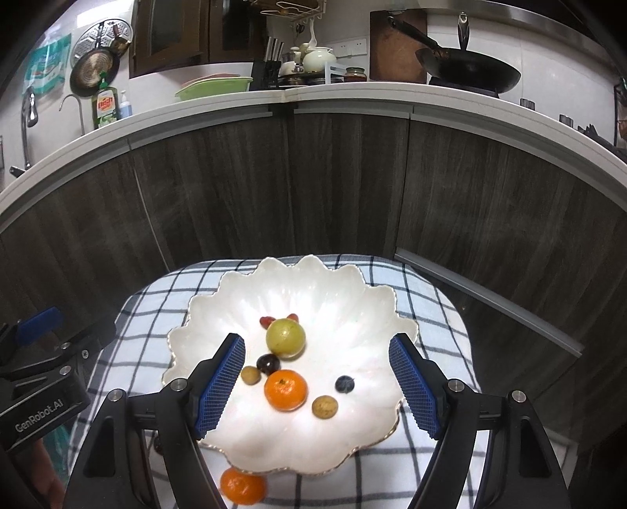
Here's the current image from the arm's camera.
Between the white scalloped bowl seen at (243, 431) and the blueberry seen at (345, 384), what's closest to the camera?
The white scalloped bowl is closest.

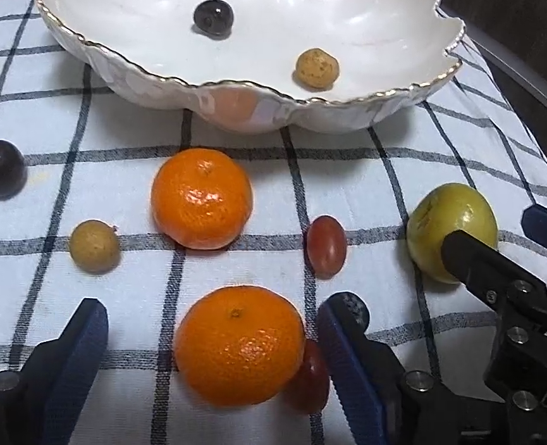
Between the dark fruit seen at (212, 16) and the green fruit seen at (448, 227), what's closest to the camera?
The green fruit is closest.

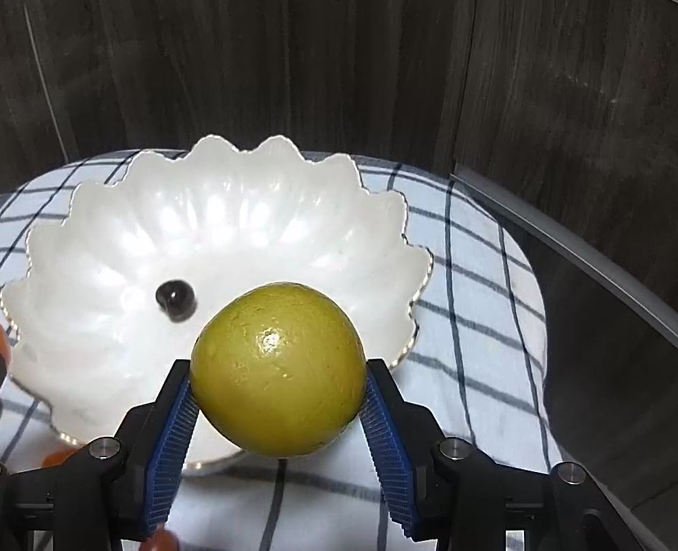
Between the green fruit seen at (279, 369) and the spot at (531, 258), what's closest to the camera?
The green fruit seen at (279, 369) is closest.

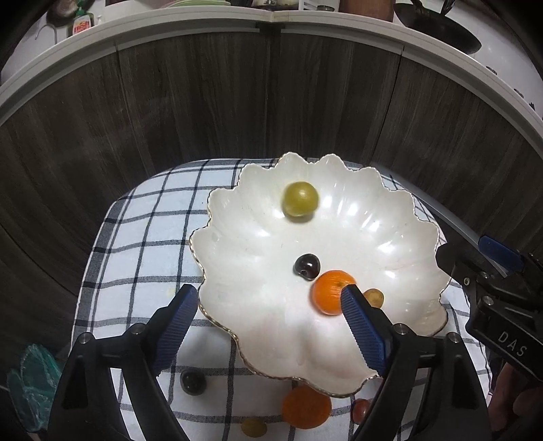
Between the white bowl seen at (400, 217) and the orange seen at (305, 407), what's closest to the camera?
The orange is closest.

